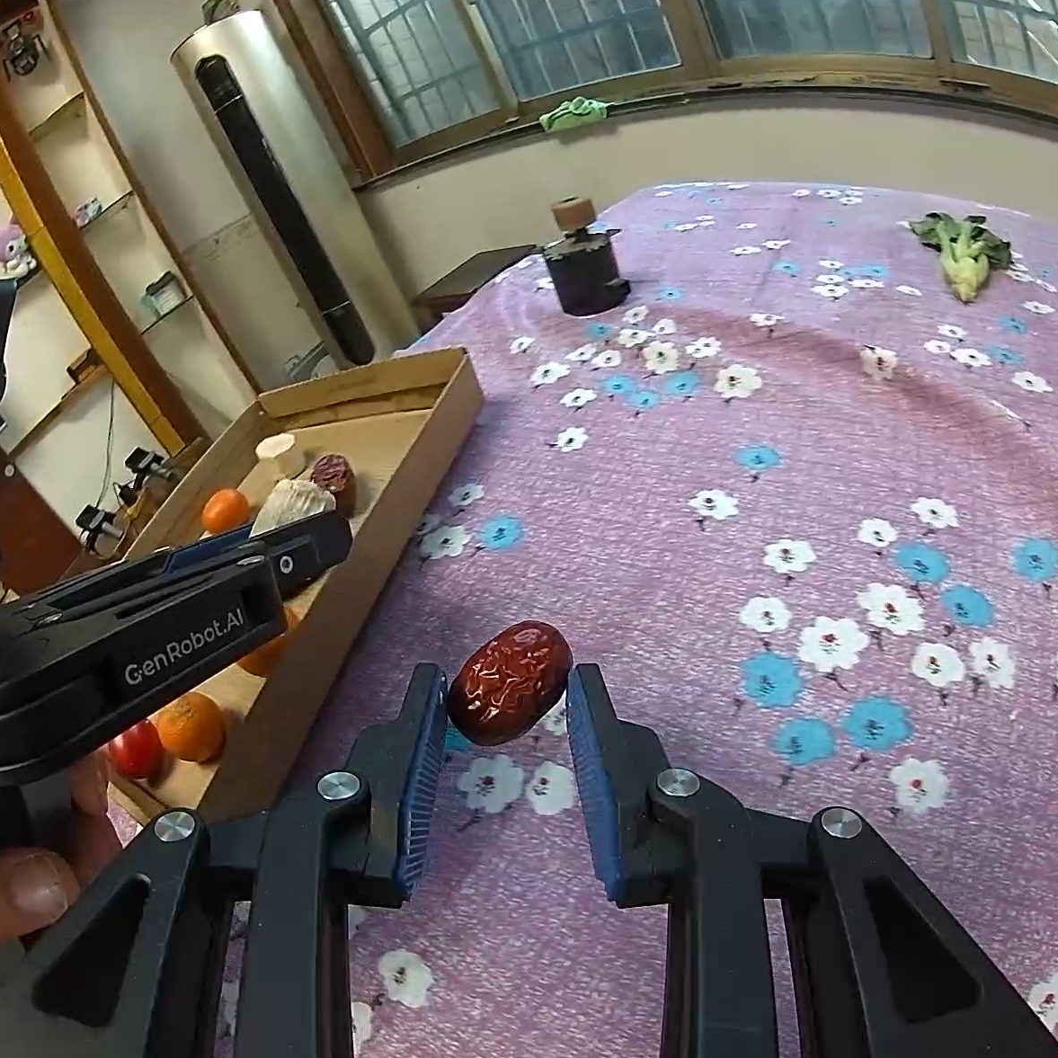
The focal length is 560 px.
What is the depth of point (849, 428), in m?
0.230
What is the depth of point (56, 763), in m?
0.068
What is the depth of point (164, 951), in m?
0.042
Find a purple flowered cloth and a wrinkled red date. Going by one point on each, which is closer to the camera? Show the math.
Purple flowered cloth: at (870, 537), depth ≈ 18.9 cm
Wrinkled red date: at (511, 682), depth ≈ 11.7 cm
Depths: 11.7 < 18.9
Answer: wrinkled red date
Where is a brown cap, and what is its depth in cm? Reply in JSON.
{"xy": [575, 212], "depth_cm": 37.2}
